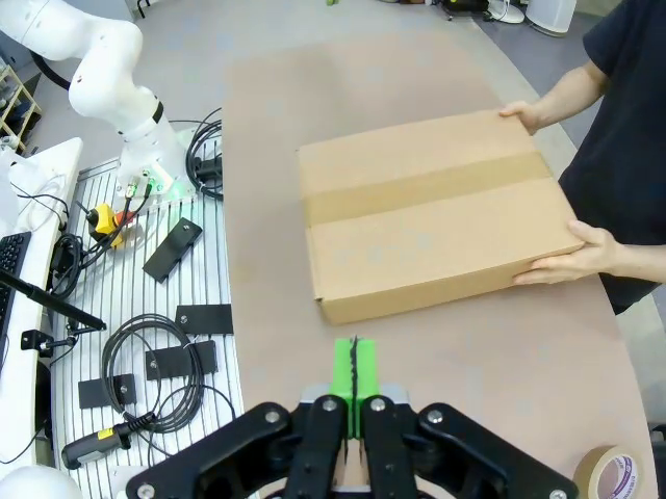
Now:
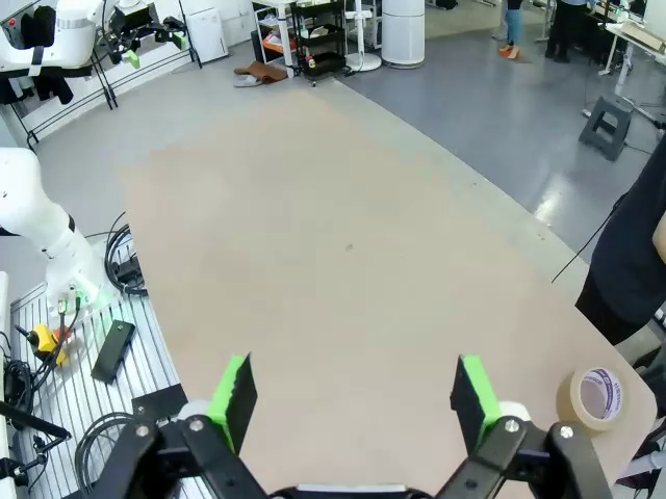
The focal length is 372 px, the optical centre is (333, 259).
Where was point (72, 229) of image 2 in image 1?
[156, 119]
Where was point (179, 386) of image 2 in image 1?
[229, 307]
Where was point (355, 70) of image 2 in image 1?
[495, 18]
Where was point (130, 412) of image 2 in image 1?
[173, 318]
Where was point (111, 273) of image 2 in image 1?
[191, 168]
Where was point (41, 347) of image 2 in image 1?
[98, 229]
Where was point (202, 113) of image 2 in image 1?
[327, 15]
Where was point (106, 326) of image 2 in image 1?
[172, 222]
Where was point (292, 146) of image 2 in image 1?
[419, 90]
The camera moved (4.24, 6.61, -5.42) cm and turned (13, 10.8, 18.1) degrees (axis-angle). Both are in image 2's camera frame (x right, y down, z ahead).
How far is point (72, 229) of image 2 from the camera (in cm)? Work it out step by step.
Same point in image 1: (156, 119)
Lens distortion: too large to triangulate
Depth by eye ≈ 69.9 cm
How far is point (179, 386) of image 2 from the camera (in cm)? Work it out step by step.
Same point in image 1: (229, 307)
Lens distortion: too large to triangulate
Depth by eye ≈ 65.1 cm
